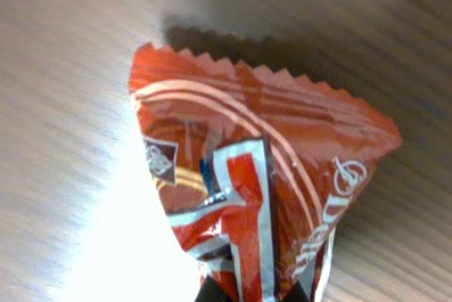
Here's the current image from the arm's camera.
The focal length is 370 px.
1. Is the fingertip distance to the packet at (266, 145) shorter than 2cm? Return a boolean.
false
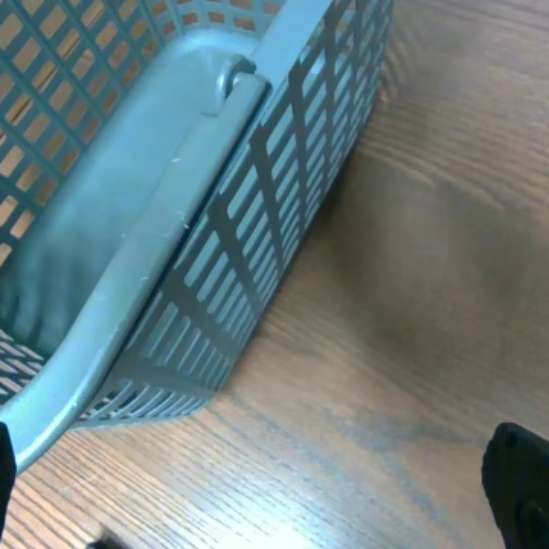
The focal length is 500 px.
2. Is the fingertip distance to the grey basket at (46, 165) shorter than 80cm? Return a boolean.
true
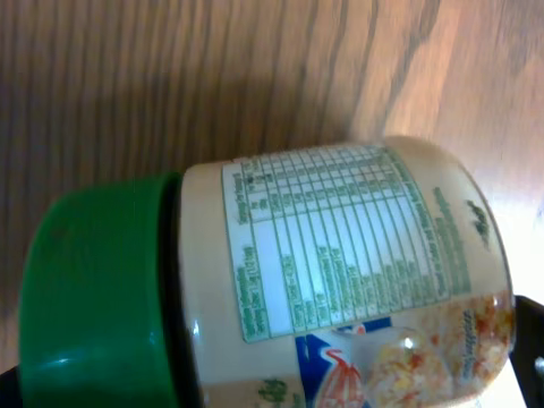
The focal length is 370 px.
3. Is the fingertip distance to the green round lid at (94, 358) shorter than 10cm? Return a boolean.
true
